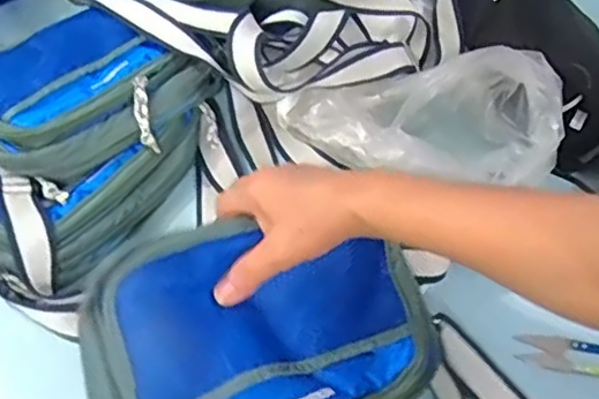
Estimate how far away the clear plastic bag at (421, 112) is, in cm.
59.8
